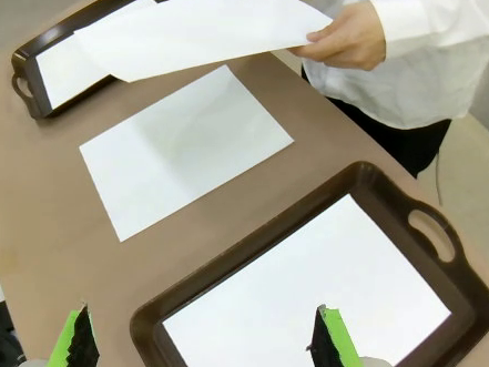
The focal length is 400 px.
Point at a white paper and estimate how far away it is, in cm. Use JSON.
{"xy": [207, 132], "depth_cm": 62.5}
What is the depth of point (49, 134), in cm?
70.0
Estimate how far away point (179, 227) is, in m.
0.556
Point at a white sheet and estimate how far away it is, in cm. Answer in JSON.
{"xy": [213, 24], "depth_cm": 48.4}
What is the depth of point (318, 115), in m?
0.598
